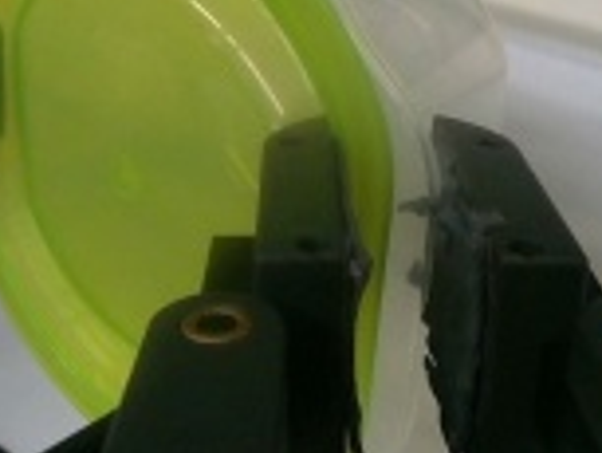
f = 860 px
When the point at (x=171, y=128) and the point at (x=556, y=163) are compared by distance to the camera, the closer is the point at (x=171, y=128).
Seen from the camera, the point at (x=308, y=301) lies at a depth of 0.077 metres.
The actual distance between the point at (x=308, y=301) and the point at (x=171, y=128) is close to 0.066 metres.
